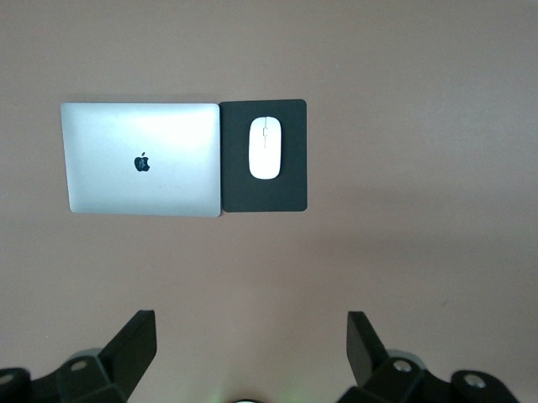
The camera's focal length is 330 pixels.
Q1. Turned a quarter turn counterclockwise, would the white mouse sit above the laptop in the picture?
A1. yes

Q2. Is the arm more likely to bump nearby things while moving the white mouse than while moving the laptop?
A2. no

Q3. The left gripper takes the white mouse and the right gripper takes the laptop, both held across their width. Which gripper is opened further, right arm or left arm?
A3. right arm

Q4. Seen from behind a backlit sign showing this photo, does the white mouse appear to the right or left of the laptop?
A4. left

